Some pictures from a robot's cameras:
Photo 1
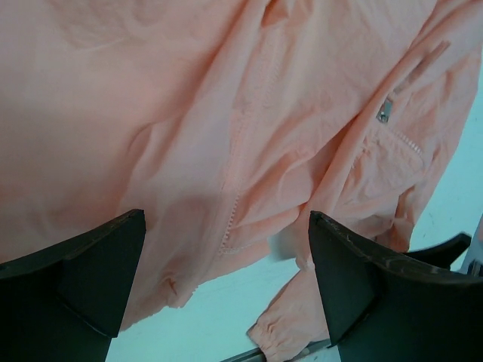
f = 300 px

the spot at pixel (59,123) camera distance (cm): 16.5
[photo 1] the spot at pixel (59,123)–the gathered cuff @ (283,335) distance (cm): 32.7
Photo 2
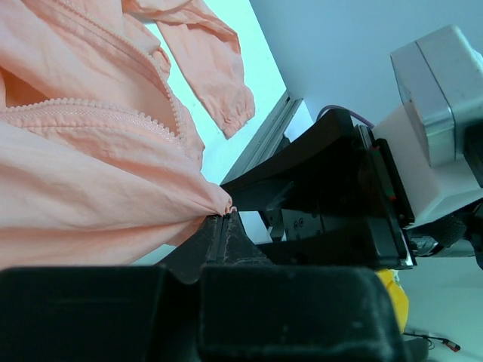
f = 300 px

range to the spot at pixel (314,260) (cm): 15.0
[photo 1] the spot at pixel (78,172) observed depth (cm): 17.6
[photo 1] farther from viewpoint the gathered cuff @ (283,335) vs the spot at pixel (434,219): spot at pixel (434,219)
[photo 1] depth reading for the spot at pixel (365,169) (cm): 27.9
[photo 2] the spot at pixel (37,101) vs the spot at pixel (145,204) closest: spot at pixel (145,204)
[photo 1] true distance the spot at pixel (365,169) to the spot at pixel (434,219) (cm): 29.9
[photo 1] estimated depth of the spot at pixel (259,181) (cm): 24.2
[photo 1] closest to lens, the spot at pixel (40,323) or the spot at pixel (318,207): spot at pixel (40,323)
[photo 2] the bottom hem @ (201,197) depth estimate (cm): 13.3
